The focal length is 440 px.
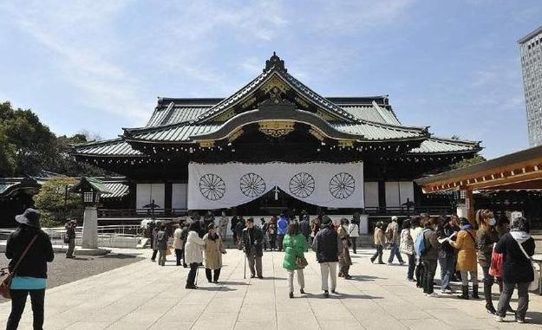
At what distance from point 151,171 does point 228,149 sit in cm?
506

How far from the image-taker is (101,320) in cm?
732

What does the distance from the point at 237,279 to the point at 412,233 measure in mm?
4721

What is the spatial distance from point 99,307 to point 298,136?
16.2 m

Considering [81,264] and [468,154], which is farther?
[468,154]

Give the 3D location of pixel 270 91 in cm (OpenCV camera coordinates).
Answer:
(-5, -407, 2406)

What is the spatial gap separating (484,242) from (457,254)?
129cm

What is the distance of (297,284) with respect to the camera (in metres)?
10.7

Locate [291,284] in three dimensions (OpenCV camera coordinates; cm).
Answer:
(43, 248, 905)

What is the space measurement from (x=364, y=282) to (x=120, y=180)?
72.2 feet

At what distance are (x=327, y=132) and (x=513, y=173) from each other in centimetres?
1201

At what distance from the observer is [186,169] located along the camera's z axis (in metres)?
24.7

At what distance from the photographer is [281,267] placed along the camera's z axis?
45.4 ft

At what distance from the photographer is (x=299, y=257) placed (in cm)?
905

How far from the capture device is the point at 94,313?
307 inches

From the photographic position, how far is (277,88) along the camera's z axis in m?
24.0

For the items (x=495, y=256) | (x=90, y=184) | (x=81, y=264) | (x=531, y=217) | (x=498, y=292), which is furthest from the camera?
(x=531, y=217)

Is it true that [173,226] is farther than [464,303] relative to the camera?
Yes

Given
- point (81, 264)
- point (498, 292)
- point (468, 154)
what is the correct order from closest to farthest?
1. point (498, 292)
2. point (81, 264)
3. point (468, 154)

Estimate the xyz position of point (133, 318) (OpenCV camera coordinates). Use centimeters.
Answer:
(-234, 262, 745)

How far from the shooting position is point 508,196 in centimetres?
2794

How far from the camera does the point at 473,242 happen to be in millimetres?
8609
